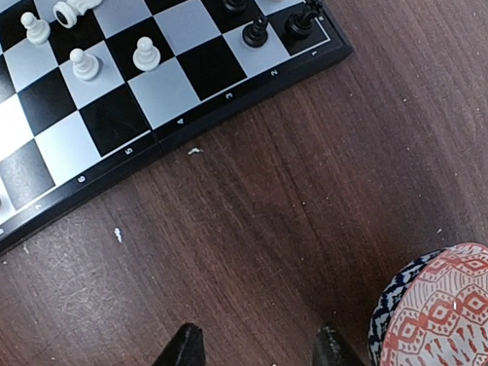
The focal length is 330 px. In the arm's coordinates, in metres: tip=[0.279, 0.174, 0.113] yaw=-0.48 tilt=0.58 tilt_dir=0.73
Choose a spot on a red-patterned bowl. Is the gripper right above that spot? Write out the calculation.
Red-patterned bowl: pixel (445, 323)
Spot straight below the gripper: (219, 272)
Offset right in the picture ~ 0.170 m
Offset up in the picture ~ -0.059 m
Picture right, in the arm's axes = (cos(yaw), sin(yaw)) = (cos(-0.48), sin(-0.48)) = (0.887, -0.462)
Picture up, in the arm's axes = (-sin(yaw), cos(yaw)) = (0.462, 0.887)
Move = offset right * picture right + offset up * picture up = 0.170 * (0.887, -0.462) + (-0.059) * (0.462, 0.887) = (0.124, -0.131) m
New position = tip + move = (0.279, 0.174) + (0.124, -0.131) = (0.403, 0.043) m
Distance to move = sqrt(0.124**2 + (-0.131)**2) = 0.180 m
Lined up (within 0.02 m)? 0.180 >= 0.02, so no
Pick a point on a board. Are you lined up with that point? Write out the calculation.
Board: pixel (52, 138)
Spot straight below the gripper: (219, 272)
Offset right in the picture ~ -0.099 m
Offset up in the picture ~ 0.078 m
Picture right, in the arm's axes = (cos(yaw), sin(yaw)) = (cos(-0.48), sin(-0.48)) = (0.887, -0.462)
Picture up, in the arm's axes = (-sin(yaw), cos(yaw)) = (0.462, 0.887)
Move = offset right * picture right + offset up * picture up = -0.099 * (0.887, -0.462) + 0.078 * (0.462, 0.887) = (-0.052, 0.115) m
New position = tip + move = (0.279, 0.174) + (-0.052, 0.115) = (0.227, 0.289) m
Distance to move = sqrt((-0.052)**2 + 0.115**2) = 0.126 m
Lined up (within 0.02 m)? 0.126 >= 0.02, so no
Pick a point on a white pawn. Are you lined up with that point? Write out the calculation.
White pawn: pixel (147, 56)
Spot straight below the gripper: (219, 272)
Offset right in the picture ~ -0.044 m
Offset up in the picture ~ 0.124 m
Picture right, in the arm's axes = (cos(yaw), sin(yaw)) = (cos(-0.48), sin(-0.48)) = (0.887, -0.462)
Picture up, in the arm's axes = (-sin(yaw), cos(yaw)) = (0.462, 0.887)
Move = offset right * picture right + offset up * picture up = -0.044 * (0.887, -0.462) + 0.124 * (0.462, 0.887) = (0.018, 0.130) m
New position = tip + move = (0.279, 0.174) + (0.018, 0.130) = (0.297, 0.304) m
Distance to move = sqrt(0.018**2 + 0.130**2) = 0.131 m
Lined up (within 0.02 m)? 0.131 >= 0.02, so no
